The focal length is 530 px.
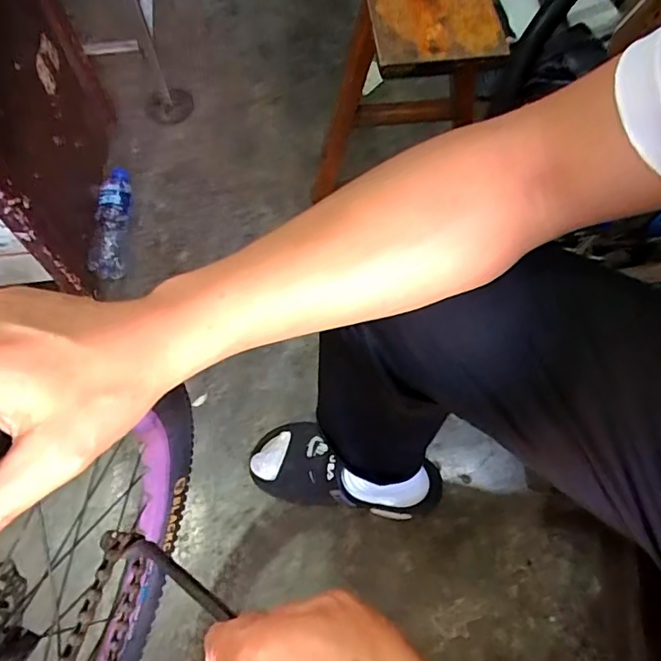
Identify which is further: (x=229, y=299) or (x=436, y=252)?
(x=436, y=252)

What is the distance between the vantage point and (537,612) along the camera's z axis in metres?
0.72

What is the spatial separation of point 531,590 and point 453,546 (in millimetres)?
117

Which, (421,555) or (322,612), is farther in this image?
(421,555)

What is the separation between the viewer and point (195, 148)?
113.9 centimetres

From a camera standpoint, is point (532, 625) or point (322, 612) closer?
point (322, 612)

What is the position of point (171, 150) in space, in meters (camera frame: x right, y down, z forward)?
(-0.338, -0.383, 1.124)

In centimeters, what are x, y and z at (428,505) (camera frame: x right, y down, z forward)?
(13.9, 24.8, 74.6)

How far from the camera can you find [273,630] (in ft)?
0.82

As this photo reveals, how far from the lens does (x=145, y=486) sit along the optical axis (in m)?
0.50

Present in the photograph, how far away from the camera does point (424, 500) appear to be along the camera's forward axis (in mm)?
739

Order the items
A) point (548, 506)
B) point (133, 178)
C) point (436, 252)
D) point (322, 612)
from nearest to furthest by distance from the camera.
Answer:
point (322, 612) < point (436, 252) < point (548, 506) < point (133, 178)

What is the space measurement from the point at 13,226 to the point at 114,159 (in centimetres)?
46.9

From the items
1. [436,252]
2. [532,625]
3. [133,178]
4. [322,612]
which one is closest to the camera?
[322,612]

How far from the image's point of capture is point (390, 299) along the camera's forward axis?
30.1cm

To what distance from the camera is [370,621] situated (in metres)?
0.25

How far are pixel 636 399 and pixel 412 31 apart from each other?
0.50m

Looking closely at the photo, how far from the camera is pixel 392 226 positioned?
290 millimetres

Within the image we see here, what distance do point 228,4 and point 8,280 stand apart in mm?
893

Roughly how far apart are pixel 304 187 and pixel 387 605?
757 mm

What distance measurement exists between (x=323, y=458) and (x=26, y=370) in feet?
1.79

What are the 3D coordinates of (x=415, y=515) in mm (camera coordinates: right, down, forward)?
(122, 263, 750)

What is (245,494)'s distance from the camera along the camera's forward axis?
79.3 cm
